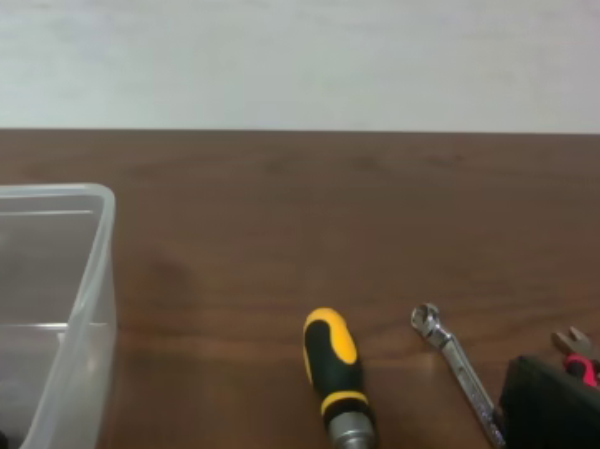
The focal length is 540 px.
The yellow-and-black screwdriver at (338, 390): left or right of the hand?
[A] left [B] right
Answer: B
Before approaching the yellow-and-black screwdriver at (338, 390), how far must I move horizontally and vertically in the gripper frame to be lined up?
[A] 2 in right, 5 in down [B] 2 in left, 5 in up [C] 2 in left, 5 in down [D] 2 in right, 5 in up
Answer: A
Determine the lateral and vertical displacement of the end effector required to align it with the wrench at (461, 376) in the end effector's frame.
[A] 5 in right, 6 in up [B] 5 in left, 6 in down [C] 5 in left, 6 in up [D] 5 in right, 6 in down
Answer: D
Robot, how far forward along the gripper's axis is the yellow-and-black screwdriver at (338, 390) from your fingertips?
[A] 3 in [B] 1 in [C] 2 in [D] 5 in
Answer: D
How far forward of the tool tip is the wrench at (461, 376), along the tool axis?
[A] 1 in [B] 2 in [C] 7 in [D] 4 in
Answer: C
